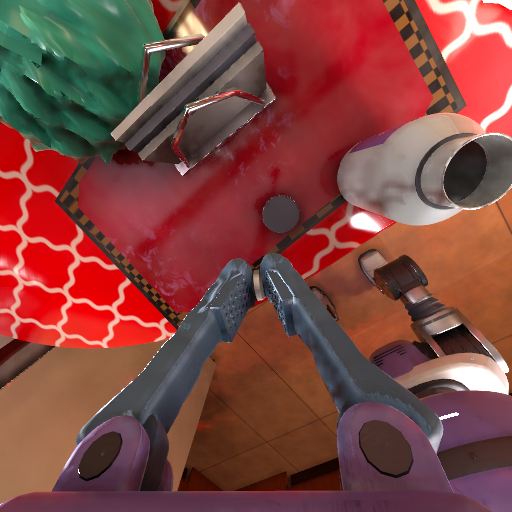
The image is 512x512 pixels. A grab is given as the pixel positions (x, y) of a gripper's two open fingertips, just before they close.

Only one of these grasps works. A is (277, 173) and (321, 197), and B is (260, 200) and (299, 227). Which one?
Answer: B

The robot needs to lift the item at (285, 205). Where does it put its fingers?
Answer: [[254, 216], [305, 210]]

